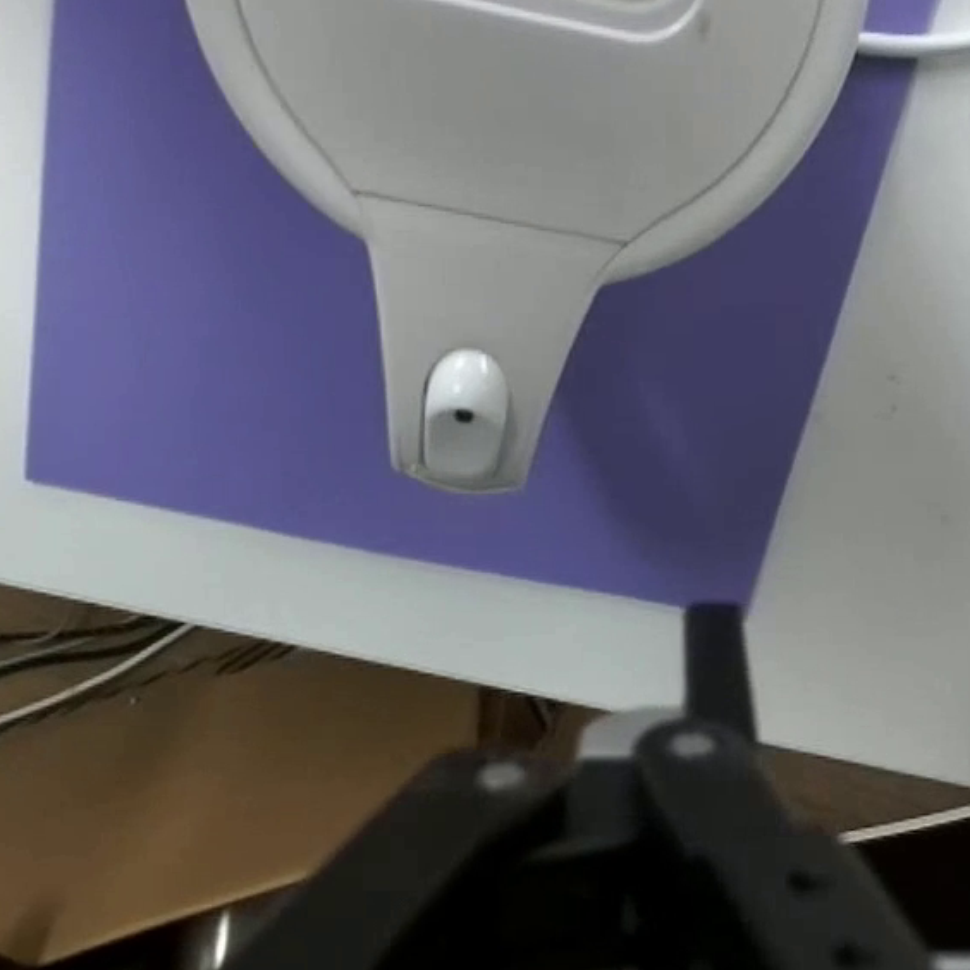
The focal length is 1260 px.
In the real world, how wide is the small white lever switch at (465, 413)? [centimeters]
1.7 cm

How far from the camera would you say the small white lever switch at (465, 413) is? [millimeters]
259 mm

